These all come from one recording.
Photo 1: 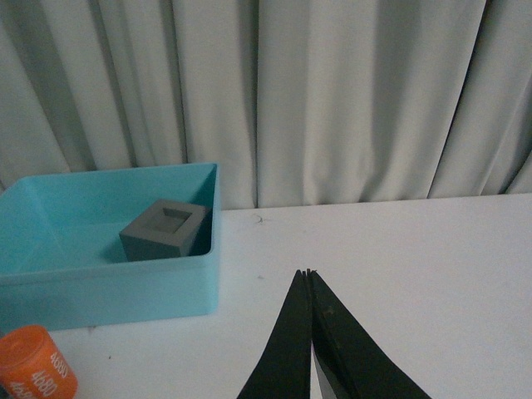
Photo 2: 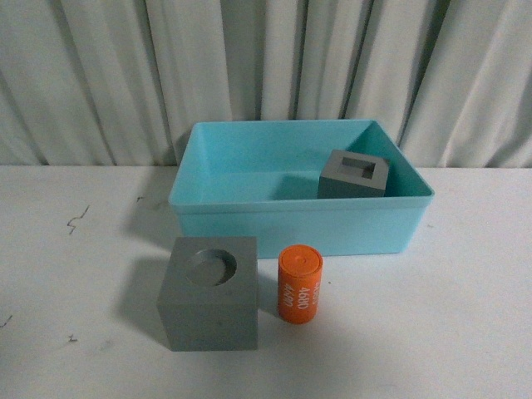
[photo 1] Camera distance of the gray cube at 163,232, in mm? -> 420 millimetres
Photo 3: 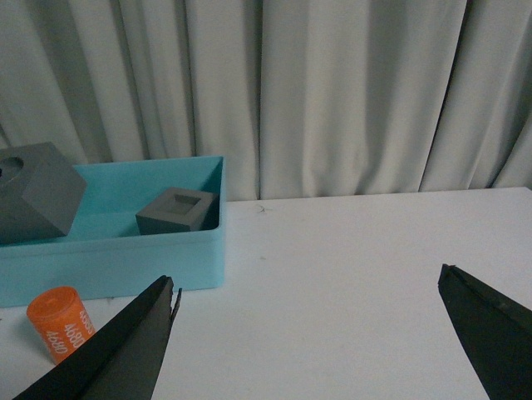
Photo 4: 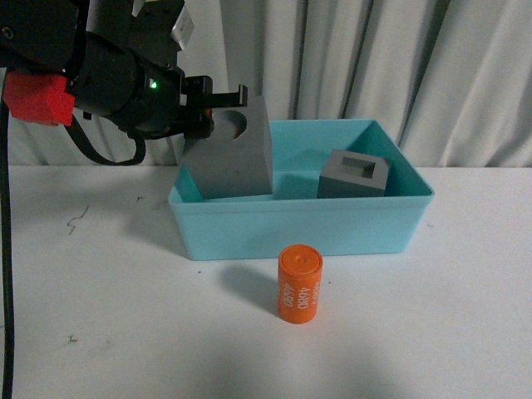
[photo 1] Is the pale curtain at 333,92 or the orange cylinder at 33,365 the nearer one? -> the orange cylinder
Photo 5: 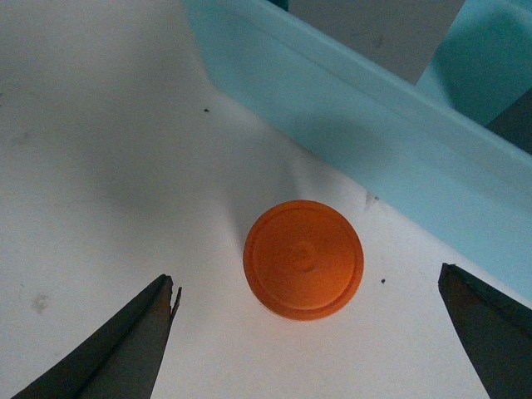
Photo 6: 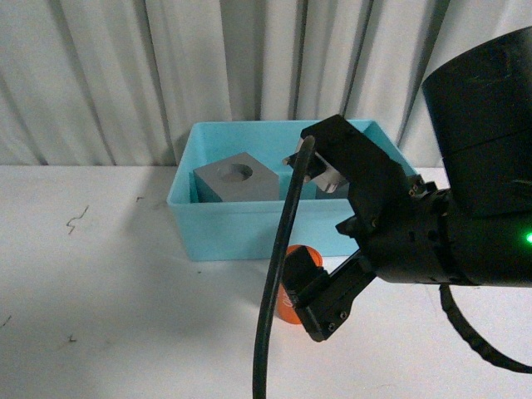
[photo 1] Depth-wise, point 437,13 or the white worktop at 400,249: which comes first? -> point 437,13
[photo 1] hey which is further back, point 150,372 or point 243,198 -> point 243,198
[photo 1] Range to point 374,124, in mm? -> 545 millimetres
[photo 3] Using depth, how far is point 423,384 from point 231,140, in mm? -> 451 millimetres
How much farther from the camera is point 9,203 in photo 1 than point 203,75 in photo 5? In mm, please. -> 239 millimetres
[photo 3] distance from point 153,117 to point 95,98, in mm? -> 91 millimetres
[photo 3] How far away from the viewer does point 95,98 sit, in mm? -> 525 millimetres
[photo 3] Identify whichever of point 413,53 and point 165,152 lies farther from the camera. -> point 165,152
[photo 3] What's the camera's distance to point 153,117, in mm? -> 554 millimetres
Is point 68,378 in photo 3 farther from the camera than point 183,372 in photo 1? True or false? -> false
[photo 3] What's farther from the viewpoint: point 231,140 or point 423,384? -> point 231,140
